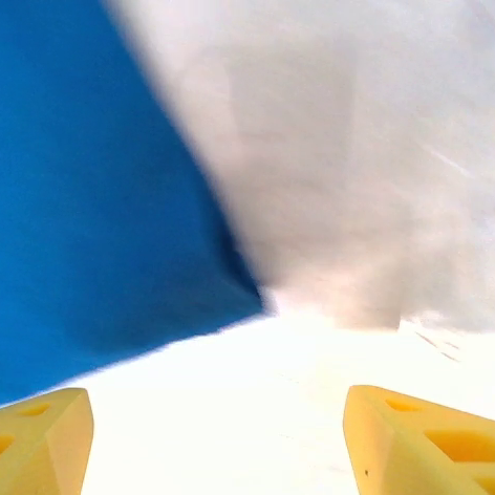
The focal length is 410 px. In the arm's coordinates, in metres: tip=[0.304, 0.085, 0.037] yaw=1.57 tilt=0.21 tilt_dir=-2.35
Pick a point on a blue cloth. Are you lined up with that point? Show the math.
Blue cloth: at (55, 238)
Going straight down, the gripper lands at: (229, 348)
Gap right in the picture ≈ -0.048 m
Gap up in the picture ≈ 0.031 m
Picture right, in the arm's axes = (cos(yaw), sin(yaw)) = (cos(1.57), sin(1.57)) = (0.001, 1.000)
Picture up, in the arm's axes = (-sin(yaw), cos(yaw)) = (-1.000, 0.001)
Move = gap right × picture right + gap up × picture up = -0.048 × (0.001, 1.000) + 0.031 × (-1.000, 0.001) = (-0.031, -0.048) m
New position = tip + move = (0.304, 0.085) + (-0.031, -0.048) = (0.273, 0.037) m
Length of the move = √((-0.031)² + (-0.048)²) = 0.057 m
Lined up (within 0.02 m)? 0.057 ≥ 0.02, so no
